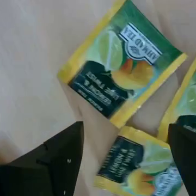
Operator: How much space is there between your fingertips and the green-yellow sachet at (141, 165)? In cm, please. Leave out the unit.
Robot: 5.9
